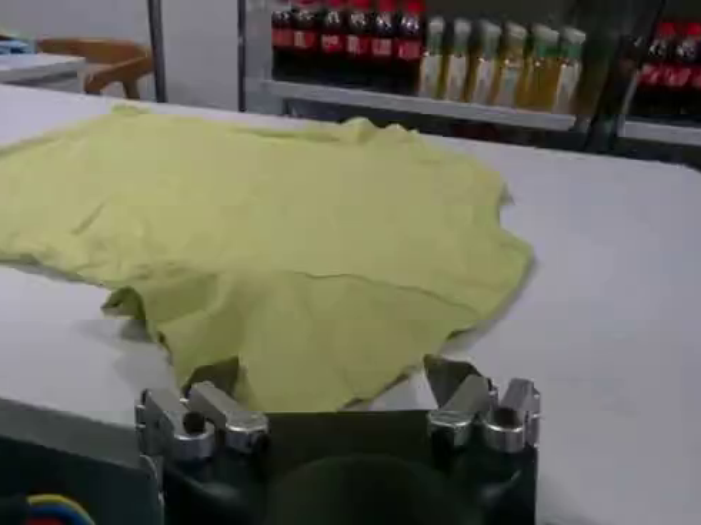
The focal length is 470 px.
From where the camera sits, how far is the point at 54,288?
272 mm

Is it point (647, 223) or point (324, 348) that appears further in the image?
point (647, 223)

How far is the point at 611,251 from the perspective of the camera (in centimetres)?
39.4

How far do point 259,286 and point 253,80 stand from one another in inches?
48.26

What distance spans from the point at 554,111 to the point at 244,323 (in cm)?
130.9

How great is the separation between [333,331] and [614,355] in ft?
0.518

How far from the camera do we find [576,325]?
294mm

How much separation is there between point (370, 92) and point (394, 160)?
87.6 cm

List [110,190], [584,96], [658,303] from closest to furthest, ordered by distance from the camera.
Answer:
[658,303] → [110,190] → [584,96]

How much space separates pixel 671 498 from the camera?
0.628ft

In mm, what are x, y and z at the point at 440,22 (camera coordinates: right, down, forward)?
(239, -646, 1294)

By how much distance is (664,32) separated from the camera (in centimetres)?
124.0

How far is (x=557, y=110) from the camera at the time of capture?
51.98 inches

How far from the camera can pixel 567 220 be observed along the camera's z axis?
1.464 ft

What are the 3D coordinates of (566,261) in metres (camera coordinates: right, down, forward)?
(0.164, 0.000, 0.370)

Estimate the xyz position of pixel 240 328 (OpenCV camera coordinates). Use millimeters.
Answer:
(-59, 35, 249)

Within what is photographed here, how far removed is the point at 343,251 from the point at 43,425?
211 millimetres

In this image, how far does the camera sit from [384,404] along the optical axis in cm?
22.0

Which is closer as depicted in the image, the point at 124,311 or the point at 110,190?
the point at 124,311

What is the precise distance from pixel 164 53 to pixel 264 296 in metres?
2.075

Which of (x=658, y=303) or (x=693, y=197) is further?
(x=693, y=197)

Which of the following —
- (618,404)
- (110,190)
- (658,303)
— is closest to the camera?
(618,404)

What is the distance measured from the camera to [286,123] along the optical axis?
26.99 inches
